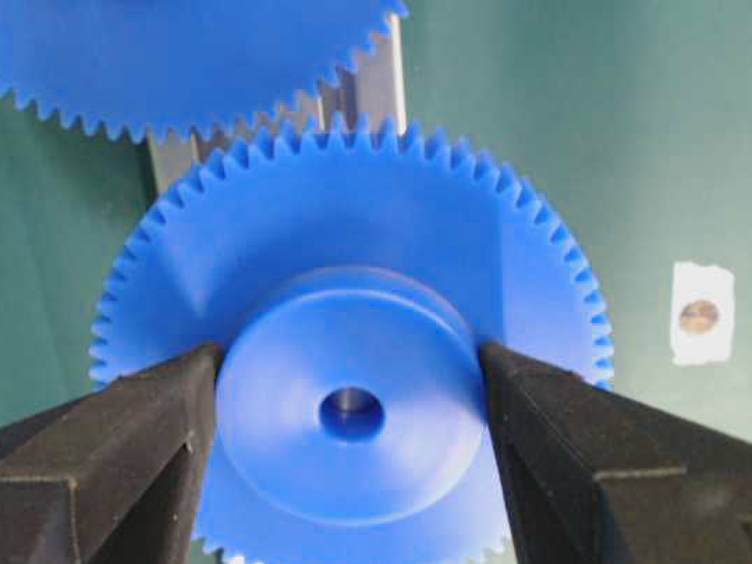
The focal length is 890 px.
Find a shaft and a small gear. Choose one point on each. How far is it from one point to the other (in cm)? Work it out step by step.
Shaft: pixel (348, 400), depth: about 17.2 cm
Small gear: pixel (365, 266), depth: about 16.5 cm
Gap across the image: about 2.6 cm
Depth gap = 17.2 - 16.5 = 0.7 cm
Straight-line distance = sqrt(gap across the image^2 + depth gap^2) = sqrt(2.6^2 + 0.7^2) = 2.7 cm
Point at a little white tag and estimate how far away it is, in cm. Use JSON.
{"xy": [705, 314], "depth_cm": 26.0}
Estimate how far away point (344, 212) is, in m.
0.16
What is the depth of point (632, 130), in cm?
23.7
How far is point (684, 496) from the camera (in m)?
0.09
